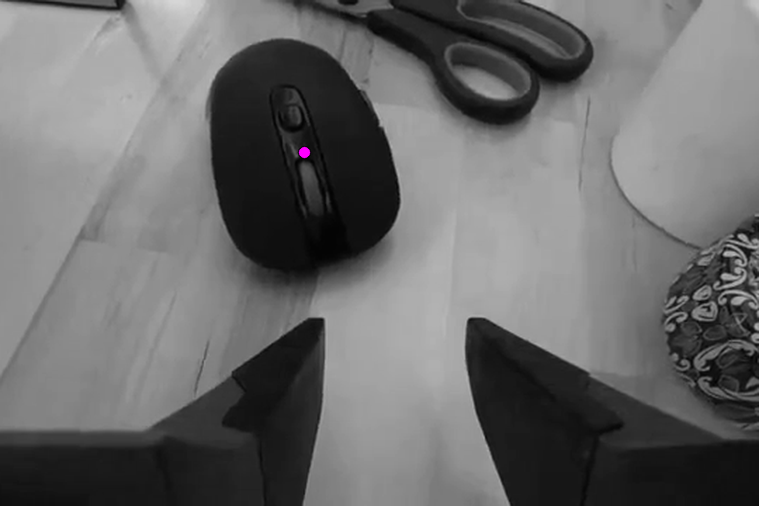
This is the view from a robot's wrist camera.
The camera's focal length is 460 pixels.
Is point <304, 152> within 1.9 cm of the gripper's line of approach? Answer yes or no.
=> no
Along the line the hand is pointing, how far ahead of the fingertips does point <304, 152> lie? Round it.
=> 5 cm
